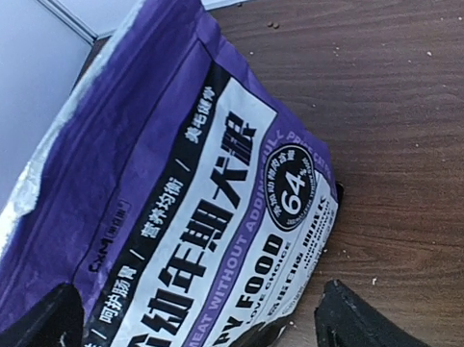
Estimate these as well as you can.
The forward distance from the fingertips along the gripper's axis to the purple bag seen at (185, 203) is 7.9 cm.
